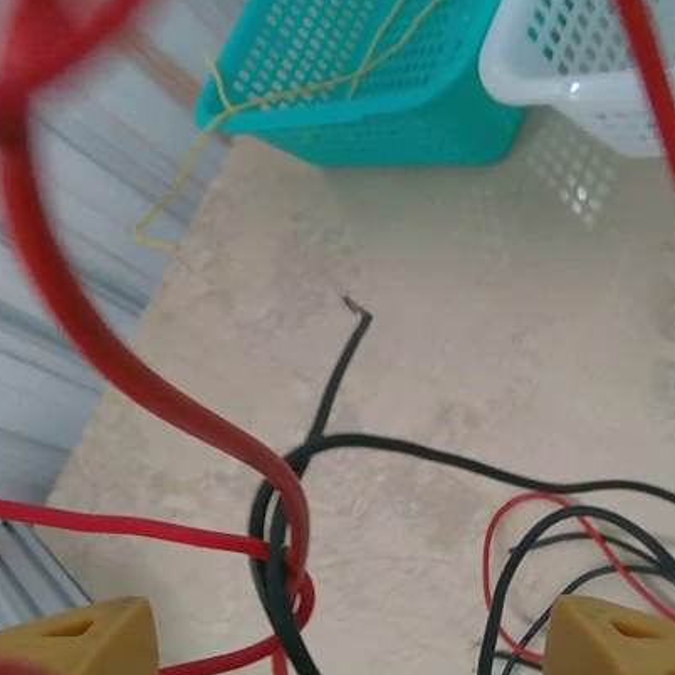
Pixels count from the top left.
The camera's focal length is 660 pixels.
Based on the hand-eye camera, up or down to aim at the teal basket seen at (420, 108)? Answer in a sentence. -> To line up on the teal basket, the camera view shows the gripper should go up.
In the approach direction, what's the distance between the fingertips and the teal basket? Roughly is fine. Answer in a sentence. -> The forward distance from the fingertips along the approach axis to the teal basket is 32 cm.
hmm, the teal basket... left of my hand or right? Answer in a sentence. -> Relative to my fingers, the teal basket is on my right.
